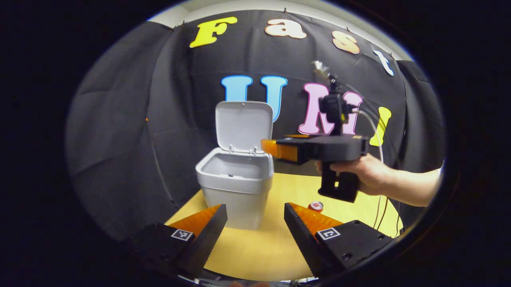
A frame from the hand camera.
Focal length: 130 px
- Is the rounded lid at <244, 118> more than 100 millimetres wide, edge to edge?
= yes
